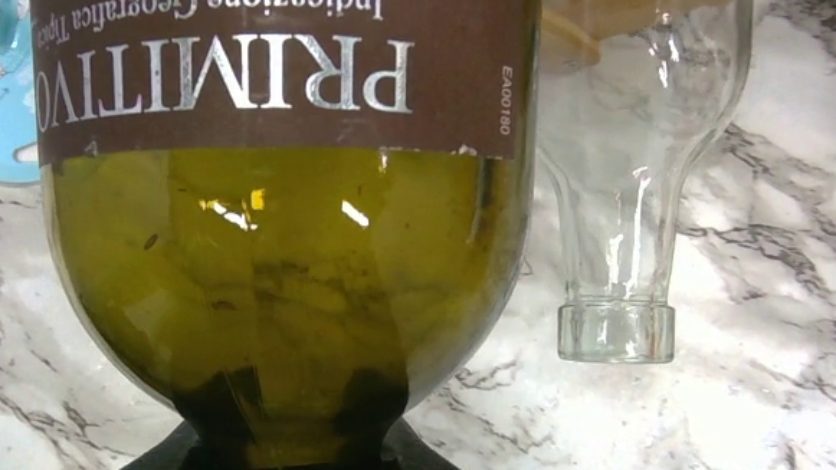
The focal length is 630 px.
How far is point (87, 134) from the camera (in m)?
0.086
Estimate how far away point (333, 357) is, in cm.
9.0
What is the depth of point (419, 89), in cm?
8.3
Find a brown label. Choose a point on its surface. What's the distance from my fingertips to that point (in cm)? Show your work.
Where the fingertips would meet: at (303, 406), depth ~ 14.9 cm
Brown label: at (189, 63), depth ~ 7.9 cm
Forward = object depth - fingertip depth = 7.9 - 14.9 = -7.0 cm
Right of the fingertips ~ -1.2 cm
Down from the fingertips ~ -5.3 cm
Total distance = sqrt(forward**2 + right**2 + down**2) = sqrt((-7.0)**2 + (-1.2)**2 + (-5.3)**2) = 8.9 cm
